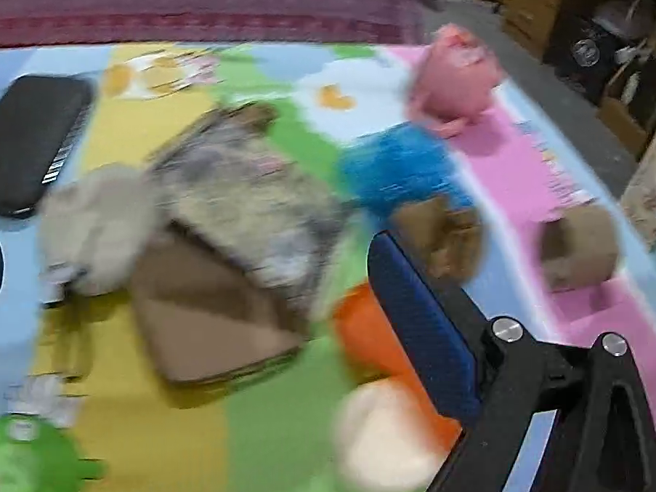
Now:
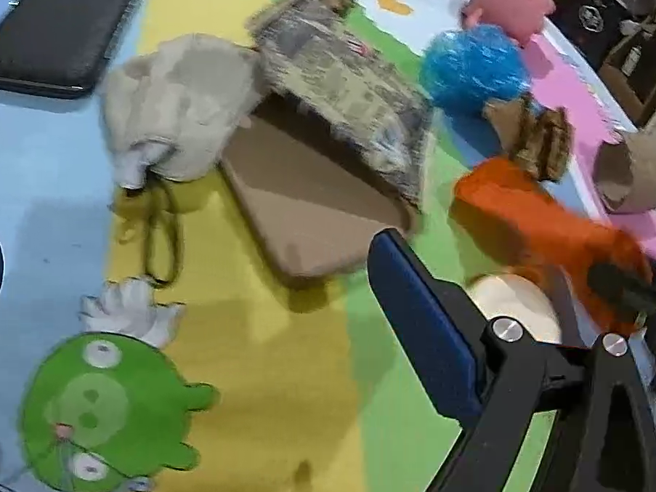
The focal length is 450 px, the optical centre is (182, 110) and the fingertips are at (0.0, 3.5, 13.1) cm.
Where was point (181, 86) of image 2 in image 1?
[96, 215]
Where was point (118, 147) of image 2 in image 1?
[46, 264]
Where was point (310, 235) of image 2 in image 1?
[197, 343]
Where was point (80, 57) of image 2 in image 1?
[26, 182]
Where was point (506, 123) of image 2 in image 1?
[420, 224]
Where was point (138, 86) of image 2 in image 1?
[64, 213]
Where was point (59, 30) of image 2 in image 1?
[9, 156]
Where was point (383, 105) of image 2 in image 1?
[285, 220]
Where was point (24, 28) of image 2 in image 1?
out of view
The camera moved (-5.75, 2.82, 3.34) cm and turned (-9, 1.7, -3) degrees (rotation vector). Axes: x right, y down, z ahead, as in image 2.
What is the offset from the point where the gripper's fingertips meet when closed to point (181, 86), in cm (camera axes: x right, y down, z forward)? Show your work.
In image 1: (96, 215)
Lens distortion: small
With the camera's turn undone = (96, 215) rotated by (9, -1.7, 3) degrees = (81, 138)
Shift in x = 81 - 181 = -100 px
Pixels from centre = 81 - 182 = -101 px
Depth = (focal length * move right - pixels from centre * move ahead) / shift = (450 * (-5.75) - (-101) * 3.34) / (-100) = (-2587.5 - (-337.34)) / (-100) = -2250.16 / (-100) = 22.5 cm
Right of the camera = (x - centre x) * depth / focal length = (181 - 182) * 22.5 / 450 = -0.1 cm
Down from the camera = (y - centre y) * depth / focal length = (86 - 110) * 22.5 / 450 = -1.2 cm
From the fingertips = (right, down, depth) - fingertips = (-0.1, -1.2, 22.5) - (0.0, 3.5, 13.1) = (-0.1, -4.7, 9.4) cm
Between the fingers? no
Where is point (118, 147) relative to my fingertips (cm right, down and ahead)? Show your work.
In image 1: (46, 264)
Lens distortion: too large to triangulate
Estimated depth: about 20.1 cm
Right of the camera = (x - centre x) * depth / focal length = (118 - 182) * 20.1 / 450 = -2.9 cm
Down from the camera = (y - centre y) * depth / focal length = (147 - 110) * 20.1 / 450 = 1.7 cm
From the fingertips = (right, down, depth) - fingertips = (-2.9, 1.7, 20.1) - (0.0, 3.5, 13.1) = (-2.9, -1.8, 7.0) cm
Between the fingers? no
